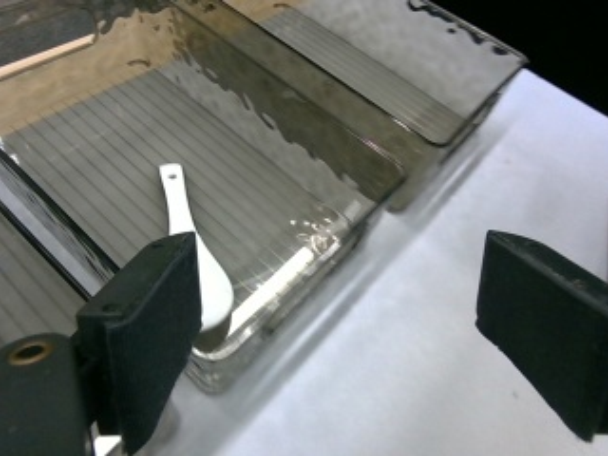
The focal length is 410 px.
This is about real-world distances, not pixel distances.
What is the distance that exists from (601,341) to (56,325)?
0.822 ft

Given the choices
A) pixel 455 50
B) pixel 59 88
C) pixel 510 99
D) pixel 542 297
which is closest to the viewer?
pixel 542 297

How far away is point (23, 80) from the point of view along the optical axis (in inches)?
11.72

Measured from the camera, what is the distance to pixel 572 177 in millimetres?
378

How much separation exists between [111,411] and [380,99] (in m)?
0.369

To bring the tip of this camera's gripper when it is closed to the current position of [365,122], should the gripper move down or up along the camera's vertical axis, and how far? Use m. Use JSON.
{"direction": "up", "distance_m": 0.078}

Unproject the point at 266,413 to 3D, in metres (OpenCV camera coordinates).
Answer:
(-0.020, 0.101, 0.225)

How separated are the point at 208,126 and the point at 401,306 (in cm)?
20.4

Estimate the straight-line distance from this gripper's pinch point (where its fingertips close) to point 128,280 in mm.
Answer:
57

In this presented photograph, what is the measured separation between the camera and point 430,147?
0.836 ft

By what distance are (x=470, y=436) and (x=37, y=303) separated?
26.1 centimetres

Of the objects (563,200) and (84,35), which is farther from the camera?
(563,200)

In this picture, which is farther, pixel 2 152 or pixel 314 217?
pixel 314 217

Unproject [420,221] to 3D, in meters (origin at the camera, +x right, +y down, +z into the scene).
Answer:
(0.090, -0.005, 0.318)

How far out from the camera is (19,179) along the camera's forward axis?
0.198 metres

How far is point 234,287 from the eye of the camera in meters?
0.259

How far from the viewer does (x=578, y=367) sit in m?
0.070

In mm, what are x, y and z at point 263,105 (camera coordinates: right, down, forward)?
(-28, -86, 289)

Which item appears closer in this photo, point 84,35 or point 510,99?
point 84,35

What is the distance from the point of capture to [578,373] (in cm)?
7.0

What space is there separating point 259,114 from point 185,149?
0.064m

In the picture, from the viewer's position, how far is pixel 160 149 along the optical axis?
1.022 ft

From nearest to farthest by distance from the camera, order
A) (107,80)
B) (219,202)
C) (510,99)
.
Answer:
(219,202)
(107,80)
(510,99)

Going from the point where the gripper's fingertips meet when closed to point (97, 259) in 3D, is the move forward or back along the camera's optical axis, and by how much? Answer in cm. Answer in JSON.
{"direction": "forward", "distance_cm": 7.5}

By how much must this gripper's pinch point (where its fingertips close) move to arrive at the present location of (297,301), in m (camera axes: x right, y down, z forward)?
(-0.014, 0.034, 0.122)

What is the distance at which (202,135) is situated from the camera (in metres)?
0.326

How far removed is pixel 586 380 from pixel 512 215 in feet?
0.979
